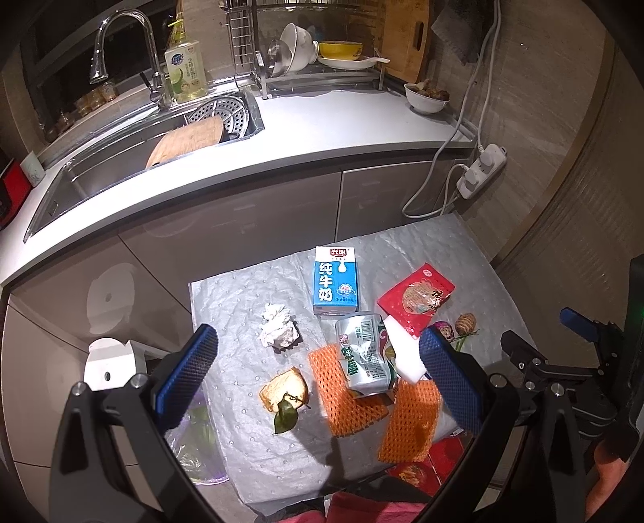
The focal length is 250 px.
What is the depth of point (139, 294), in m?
0.513
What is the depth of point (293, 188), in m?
0.436
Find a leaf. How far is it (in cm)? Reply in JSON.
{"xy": [286, 416], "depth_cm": 28.6}
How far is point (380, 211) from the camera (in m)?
0.569
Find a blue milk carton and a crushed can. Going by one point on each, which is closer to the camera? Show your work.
Blue milk carton: pixel (335, 280), depth: about 37.5 cm
Crushed can: pixel (364, 355), depth: about 29.3 cm
Compare the depths: 29.3 < 37.5
Closer to the camera: crushed can
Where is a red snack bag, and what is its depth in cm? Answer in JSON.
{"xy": [416, 297], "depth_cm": 37.0}
